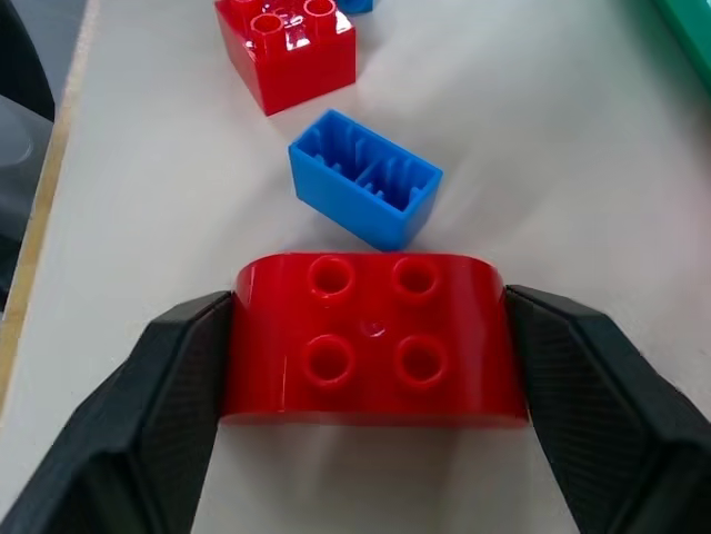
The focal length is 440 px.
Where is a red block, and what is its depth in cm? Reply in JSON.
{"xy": [347, 338], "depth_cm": 7.9}
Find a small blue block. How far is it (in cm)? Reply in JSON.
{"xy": [386, 206], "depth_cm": 9.6}
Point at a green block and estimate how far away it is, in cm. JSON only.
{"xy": [690, 19], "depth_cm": 12.5}
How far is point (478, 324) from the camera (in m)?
0.08
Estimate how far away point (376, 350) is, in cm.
7.8
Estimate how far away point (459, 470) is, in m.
0.09
